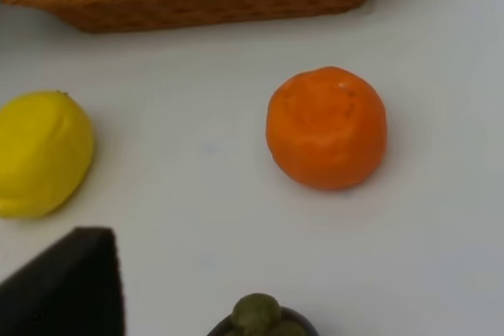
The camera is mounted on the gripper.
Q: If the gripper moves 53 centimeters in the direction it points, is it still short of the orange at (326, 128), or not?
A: no
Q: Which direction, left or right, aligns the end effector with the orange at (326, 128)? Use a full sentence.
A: Compared with the jaws, the orange at (326, 128) is off to the left.
